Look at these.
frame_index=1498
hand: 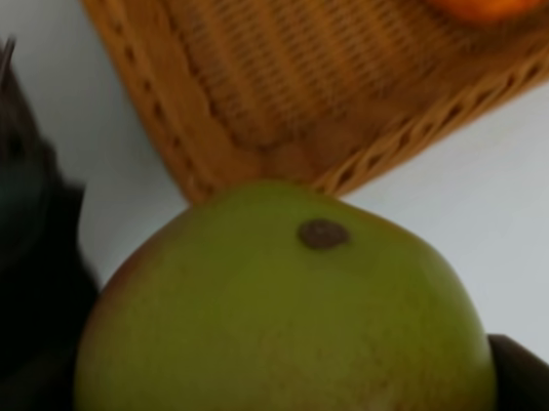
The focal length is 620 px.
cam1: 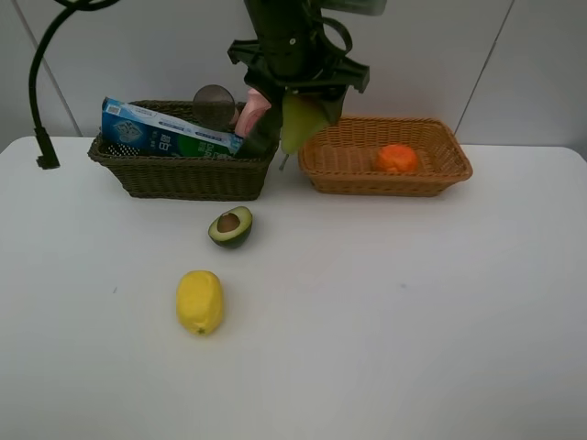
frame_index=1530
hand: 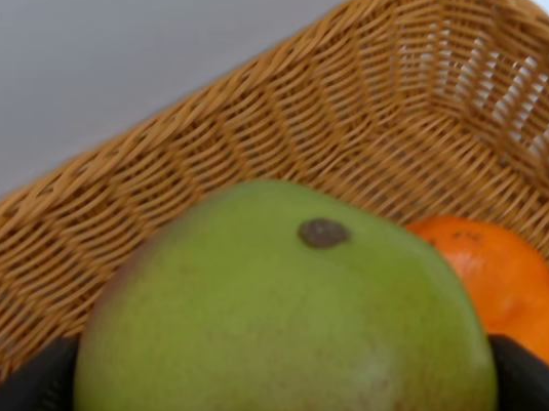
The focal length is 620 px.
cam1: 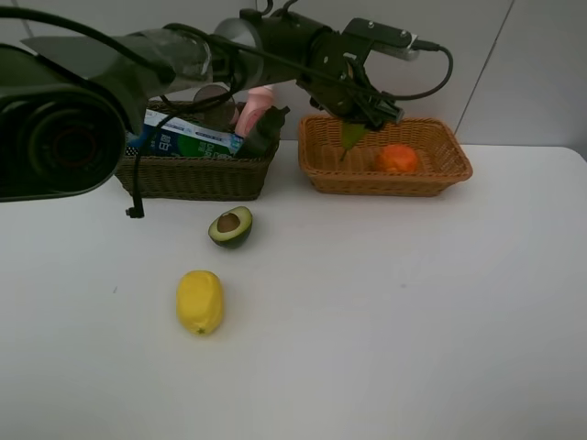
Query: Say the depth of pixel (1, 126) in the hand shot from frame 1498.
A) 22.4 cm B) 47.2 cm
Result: A
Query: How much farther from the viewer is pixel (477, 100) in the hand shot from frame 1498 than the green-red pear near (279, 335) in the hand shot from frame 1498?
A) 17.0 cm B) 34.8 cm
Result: A
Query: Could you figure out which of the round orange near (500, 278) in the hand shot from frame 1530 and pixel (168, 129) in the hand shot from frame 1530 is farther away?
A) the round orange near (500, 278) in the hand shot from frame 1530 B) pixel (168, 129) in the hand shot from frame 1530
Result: B
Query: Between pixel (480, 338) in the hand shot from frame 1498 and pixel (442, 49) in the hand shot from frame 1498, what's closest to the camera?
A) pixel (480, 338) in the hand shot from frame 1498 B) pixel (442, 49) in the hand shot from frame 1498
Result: A
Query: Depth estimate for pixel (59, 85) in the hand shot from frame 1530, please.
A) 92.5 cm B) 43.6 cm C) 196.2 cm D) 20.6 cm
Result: D
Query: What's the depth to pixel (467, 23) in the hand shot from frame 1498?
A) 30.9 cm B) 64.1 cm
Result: A
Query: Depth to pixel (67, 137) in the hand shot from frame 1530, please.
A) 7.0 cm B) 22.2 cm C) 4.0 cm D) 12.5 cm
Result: B
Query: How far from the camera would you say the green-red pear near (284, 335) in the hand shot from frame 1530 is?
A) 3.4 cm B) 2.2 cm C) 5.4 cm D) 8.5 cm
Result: D
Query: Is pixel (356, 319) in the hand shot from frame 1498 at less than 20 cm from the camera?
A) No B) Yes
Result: B
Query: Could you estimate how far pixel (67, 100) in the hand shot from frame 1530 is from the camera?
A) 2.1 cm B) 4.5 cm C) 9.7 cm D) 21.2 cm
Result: D
